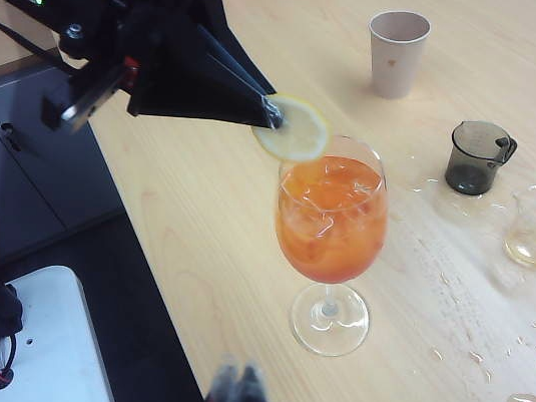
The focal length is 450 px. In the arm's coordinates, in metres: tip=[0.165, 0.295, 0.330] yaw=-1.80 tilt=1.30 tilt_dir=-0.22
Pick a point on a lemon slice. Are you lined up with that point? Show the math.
Lemon slice: pixel (301, 139)
Going straight down, the gripper lands: below the picture
Offset right in the picture ≈ 0.011 m
Offset up in the picture ≈ 0.168 m
Picture right, in the arm's axes = (cos(yaw), sin(yaw)) = (cos(-1.80), sin(-1.80)) = (-0.227, -0.974)
Picture up, in the arm's axes = (-sin(yaw), cos(yaw)) = (0.974, -0.227)
Move = offset right * picture right + offset up * picture up = 0.011 * (-0.227, -0.974) + 0.168 * (0.974, -0.227) = (0.161, -0.049) m
Target = tip + move = (0.165, 0.295) + (0.161, -0.049) = (0.326, 0.246) m
Distance to move = sqrt(0.161^2 + (-0.049)^2) = 0.168 m
Lined up (within 0.02 m)? 0.168 >= 0.02, so no
